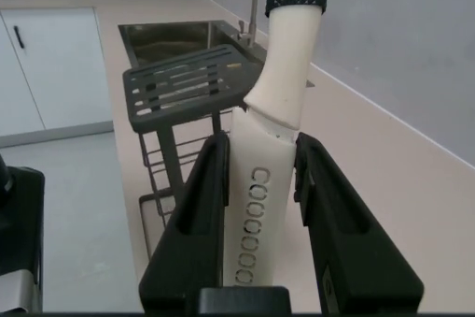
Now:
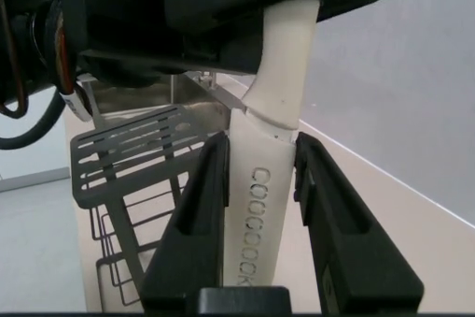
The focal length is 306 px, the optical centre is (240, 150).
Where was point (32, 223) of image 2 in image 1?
[73, 170]
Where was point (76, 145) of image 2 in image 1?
[128, 77]
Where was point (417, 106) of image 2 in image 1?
[471, 67]
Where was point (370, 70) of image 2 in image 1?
[422, 27]
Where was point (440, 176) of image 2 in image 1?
out of view
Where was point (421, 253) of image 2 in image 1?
[458, 215]
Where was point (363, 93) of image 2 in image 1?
[411, 52]
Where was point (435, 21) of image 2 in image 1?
out of view
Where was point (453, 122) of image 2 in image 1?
out of view
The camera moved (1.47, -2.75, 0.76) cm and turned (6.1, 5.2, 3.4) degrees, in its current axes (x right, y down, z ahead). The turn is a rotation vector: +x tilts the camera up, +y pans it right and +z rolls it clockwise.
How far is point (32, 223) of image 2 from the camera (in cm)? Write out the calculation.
Match in image 1: (73, 170)
Lens distortion: small
With the camera's turn undone = (73, 170) rotated by (-6.1, -5.2, -3.4) degrees = (35, 217)
Disparity in y = 217 − 223 = -6 px, too small to triangulate
Depth by eye ≈ 144.0 cm
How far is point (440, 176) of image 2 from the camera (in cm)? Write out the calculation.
Match in image 1: out of view, so can't triangulate
Depth by eye ≈ 56.0 cm
